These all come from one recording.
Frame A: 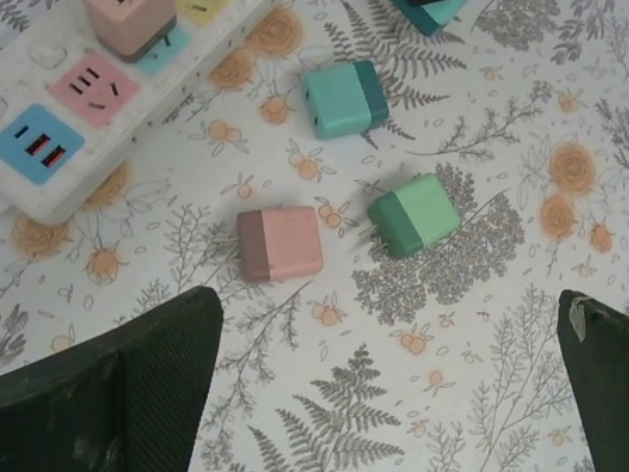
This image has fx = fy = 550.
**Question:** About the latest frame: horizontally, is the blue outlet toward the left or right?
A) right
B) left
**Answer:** B

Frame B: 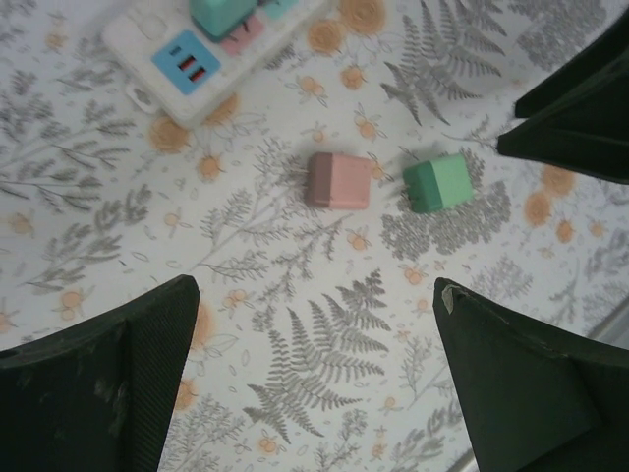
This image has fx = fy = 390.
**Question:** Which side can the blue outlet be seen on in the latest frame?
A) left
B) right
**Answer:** A

